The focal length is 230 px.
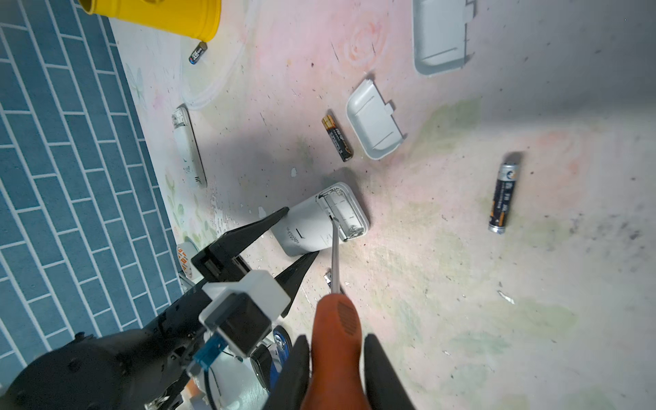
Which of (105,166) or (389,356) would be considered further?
(105,166)

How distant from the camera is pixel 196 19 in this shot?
273 millimetres

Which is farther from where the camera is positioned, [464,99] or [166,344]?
[166,344]

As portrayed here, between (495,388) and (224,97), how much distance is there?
0.43 m

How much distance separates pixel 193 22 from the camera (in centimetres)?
27.4

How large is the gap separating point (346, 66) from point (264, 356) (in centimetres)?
39.0

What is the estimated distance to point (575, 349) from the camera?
15.2 centimetres

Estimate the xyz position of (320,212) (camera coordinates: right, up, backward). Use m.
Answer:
(-0.012, 0.002, -0.232)

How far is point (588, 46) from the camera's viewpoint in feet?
0.38

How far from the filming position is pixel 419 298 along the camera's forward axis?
0.708ft

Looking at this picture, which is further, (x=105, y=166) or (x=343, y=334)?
(x=105, y=166)

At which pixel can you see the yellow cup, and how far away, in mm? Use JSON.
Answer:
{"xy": [152, 14], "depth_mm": 246}

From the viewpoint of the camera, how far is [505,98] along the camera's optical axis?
0.462 ft

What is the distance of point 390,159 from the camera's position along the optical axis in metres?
0.20

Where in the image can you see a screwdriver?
(335, 308)

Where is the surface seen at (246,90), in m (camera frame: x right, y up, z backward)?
(-0.109, 0.147, -0.292)

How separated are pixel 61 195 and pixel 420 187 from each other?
801 mm

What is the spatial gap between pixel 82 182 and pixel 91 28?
1.142 feet

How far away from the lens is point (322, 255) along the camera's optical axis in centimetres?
28.5
